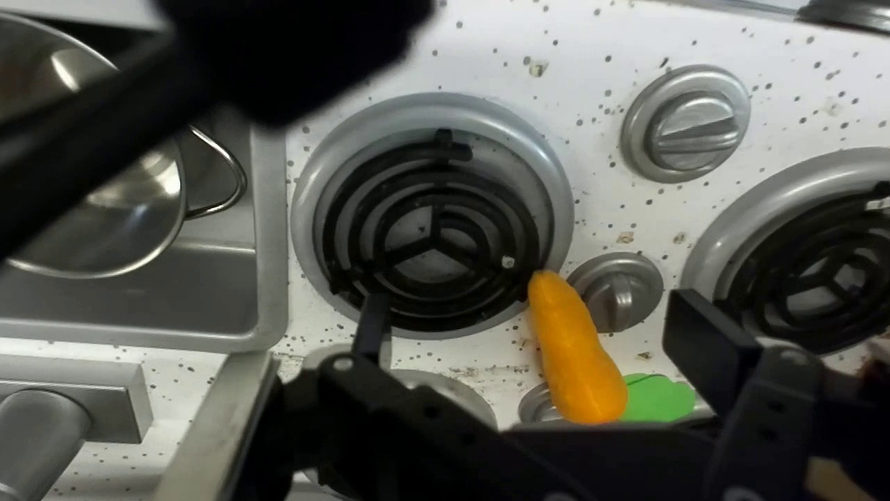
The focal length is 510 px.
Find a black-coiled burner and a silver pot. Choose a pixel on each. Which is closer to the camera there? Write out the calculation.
Black-coiled burner: pixel (477, 209), depth ≈ 22.5 cm
Silver pot: pixel (112, 234), depth ≈ 26.3 cm
Depths: 22.5 < 26.3
Answer: black-coiled burner
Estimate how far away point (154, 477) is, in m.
0.349
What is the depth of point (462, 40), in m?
0.190
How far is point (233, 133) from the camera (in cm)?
21.9
